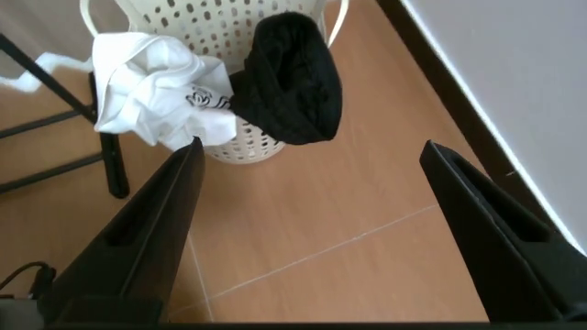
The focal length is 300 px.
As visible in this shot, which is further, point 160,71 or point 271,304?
point 271,304

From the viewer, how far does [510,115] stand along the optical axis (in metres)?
0.744

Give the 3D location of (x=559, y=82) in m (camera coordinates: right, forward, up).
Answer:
(0.545, 0.614, 0.169)

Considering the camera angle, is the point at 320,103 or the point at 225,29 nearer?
the point at 320,103

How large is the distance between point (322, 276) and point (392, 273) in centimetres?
17.4

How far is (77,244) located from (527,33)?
3.734 ft

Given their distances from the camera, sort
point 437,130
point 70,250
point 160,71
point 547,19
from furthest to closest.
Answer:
point 437,130
point 70,250
point 547,19
point 160,71

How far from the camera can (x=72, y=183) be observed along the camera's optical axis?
78.2cm

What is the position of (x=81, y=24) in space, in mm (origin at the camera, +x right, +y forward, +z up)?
(-598, 836, 394)

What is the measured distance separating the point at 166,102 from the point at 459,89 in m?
0.788

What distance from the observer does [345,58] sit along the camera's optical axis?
3.209 feet

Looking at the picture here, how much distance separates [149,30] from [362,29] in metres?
0.696

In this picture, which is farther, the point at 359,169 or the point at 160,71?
the point at 359,169

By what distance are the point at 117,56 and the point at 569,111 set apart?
2.839 ft

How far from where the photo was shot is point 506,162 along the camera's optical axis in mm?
794

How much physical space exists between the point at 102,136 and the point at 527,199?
1138 millimetres

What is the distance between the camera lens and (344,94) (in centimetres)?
92.1

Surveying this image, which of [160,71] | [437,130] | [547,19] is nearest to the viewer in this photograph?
[160,71]

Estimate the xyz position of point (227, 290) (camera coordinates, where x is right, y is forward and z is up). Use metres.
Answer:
(-0.157, 0.708, -0.297)

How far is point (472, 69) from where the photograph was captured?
80.4 centimetres

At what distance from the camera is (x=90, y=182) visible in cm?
78.5

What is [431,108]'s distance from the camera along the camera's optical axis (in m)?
0.926

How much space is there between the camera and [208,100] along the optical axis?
52.1 cm
